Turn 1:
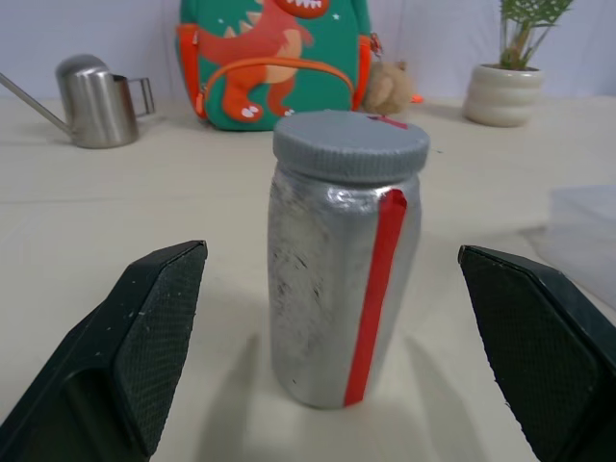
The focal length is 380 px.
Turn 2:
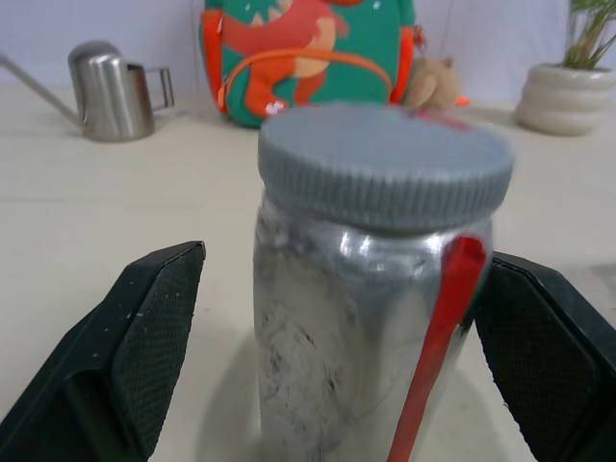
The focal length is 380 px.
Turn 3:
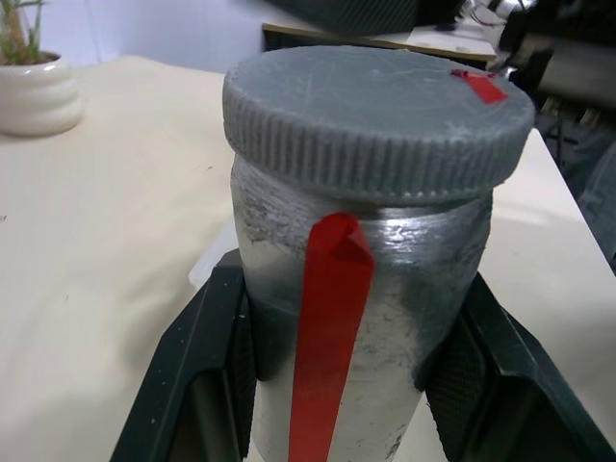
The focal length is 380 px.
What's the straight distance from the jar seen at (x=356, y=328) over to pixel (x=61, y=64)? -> approximately 54.6 centimetres
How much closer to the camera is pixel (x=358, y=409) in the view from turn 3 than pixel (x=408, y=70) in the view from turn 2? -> 40.8 centimetres
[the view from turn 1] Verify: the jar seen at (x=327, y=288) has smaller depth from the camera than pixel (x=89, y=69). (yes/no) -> yes
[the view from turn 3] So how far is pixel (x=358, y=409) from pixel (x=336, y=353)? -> approximately 1.7 centimetres
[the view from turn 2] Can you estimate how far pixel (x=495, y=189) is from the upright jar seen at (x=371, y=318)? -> approximately 2.9 centimetres
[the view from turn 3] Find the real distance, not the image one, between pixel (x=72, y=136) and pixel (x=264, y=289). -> approximately 49.8 centimetres
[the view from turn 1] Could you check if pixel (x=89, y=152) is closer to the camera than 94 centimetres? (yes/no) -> yes
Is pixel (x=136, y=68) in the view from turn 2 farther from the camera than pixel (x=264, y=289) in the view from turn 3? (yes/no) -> yes
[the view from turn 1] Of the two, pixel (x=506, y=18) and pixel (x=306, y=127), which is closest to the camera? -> pixel (x=306, y=127)
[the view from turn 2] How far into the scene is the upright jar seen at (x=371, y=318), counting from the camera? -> approximately 6.3 centimetres
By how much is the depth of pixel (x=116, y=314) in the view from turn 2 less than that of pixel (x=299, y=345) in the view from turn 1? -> 7.2 centimetres
